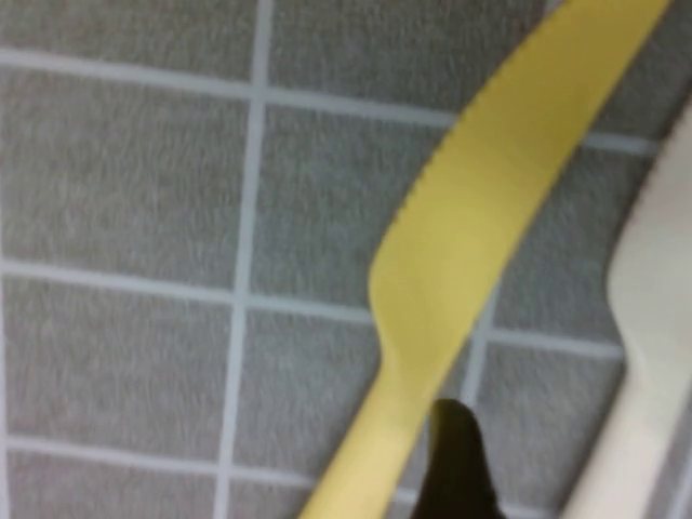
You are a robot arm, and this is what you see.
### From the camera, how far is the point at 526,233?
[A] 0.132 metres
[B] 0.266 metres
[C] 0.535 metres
[A]

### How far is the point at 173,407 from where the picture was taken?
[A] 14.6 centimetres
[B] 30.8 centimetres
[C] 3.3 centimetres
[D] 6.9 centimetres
[A]

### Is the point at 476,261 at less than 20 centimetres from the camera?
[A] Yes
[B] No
[A]

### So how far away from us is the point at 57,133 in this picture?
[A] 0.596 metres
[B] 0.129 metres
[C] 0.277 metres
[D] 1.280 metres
[B]

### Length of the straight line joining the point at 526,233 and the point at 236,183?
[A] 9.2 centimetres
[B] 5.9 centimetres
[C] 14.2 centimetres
[B]

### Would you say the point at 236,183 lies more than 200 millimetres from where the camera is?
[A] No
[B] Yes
[A]

